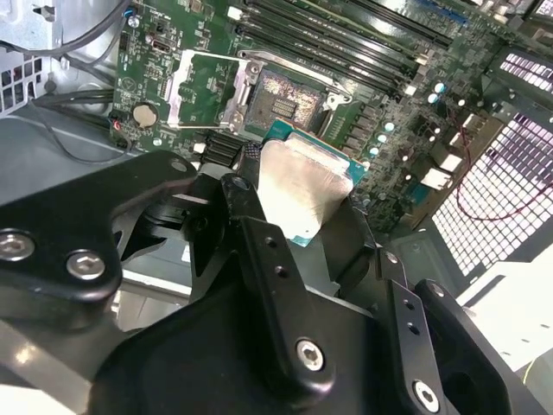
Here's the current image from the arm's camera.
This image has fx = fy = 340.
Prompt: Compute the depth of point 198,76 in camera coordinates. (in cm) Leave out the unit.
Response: 28.7

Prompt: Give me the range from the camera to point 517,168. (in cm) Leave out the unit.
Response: 24.5

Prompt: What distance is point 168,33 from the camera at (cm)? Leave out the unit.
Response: 26.8

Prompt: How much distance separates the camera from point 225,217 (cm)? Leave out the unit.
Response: 9.8

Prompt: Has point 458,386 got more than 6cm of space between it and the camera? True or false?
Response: True.

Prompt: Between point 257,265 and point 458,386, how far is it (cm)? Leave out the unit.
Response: 6.5

